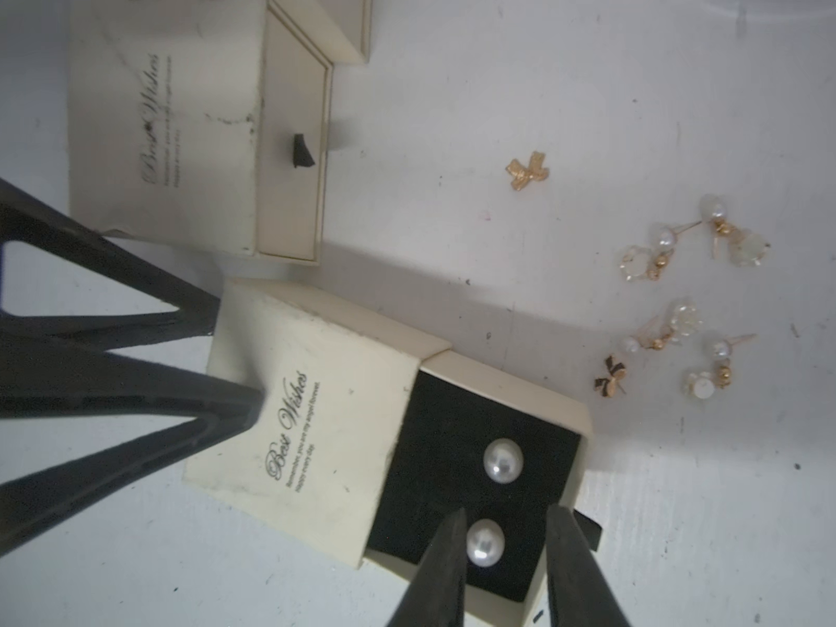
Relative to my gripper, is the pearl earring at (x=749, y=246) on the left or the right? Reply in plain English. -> Right, I think.
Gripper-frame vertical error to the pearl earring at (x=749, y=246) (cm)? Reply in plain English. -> Offset is 5.2 centimeters up.
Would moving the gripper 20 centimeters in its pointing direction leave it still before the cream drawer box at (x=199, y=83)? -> no
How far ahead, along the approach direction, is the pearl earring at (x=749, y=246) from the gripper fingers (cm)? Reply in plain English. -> I'd say 6.9 centimeters.
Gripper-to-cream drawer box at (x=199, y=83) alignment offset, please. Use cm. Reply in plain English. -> 10.2 centimeters to the left and 10.3 centimeters up, then it's aligned.
